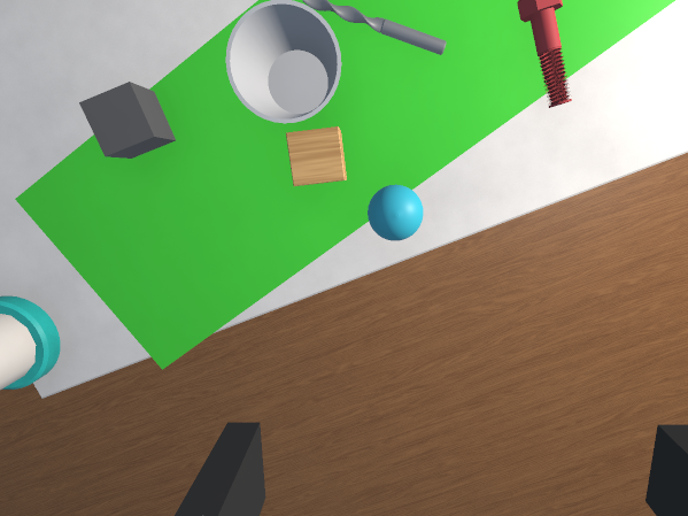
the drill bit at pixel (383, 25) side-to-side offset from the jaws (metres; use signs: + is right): -0.02
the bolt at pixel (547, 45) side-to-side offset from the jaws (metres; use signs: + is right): 0.12
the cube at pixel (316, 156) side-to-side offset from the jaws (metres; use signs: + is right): -0.07
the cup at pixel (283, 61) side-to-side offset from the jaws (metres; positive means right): -0.10
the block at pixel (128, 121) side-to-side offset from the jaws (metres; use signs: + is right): -0.22
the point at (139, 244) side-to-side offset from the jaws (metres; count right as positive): -0.25
